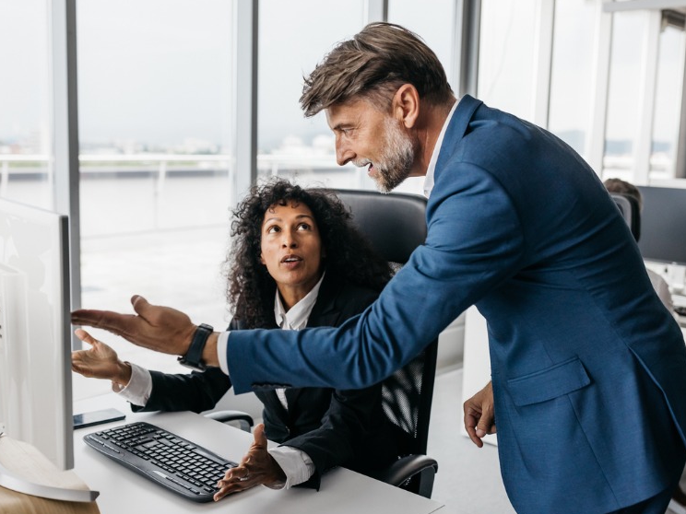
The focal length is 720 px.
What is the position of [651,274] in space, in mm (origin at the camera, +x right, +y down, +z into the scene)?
(1247, 73, 2895)

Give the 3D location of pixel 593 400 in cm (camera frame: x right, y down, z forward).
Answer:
(42, 24, 120)

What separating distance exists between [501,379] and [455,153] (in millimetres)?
429

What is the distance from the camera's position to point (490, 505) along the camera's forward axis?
9.46 feet

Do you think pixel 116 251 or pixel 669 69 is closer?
pixel 116 251

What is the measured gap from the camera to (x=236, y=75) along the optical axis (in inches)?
124

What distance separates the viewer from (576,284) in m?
1.19

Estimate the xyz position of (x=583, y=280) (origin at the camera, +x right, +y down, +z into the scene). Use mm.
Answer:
(398, 39, 1185)

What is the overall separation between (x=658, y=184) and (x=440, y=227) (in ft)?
12.3

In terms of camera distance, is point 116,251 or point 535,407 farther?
point 116,251

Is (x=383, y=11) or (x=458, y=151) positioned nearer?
(x=458, y=151)

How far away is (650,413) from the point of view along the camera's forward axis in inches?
48.1

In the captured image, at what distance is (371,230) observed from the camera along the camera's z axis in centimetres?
196

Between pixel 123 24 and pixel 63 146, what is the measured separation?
660mm

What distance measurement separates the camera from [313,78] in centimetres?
135

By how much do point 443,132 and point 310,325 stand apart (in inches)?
29.0

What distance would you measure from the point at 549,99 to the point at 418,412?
4.36 m

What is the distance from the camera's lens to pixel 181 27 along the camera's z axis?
10.3 ft

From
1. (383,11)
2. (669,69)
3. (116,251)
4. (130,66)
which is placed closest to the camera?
(130,66)

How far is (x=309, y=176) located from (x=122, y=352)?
1.99m

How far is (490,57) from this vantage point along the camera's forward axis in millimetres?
5000

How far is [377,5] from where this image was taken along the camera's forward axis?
12.6 feet

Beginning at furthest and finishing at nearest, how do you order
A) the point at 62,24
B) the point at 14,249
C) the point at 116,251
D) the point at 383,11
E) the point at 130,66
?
1. the point at 116,251
2. the point at 383,11
3. the point at 130,66
4. the point at 62,24
5. the point at 14,249
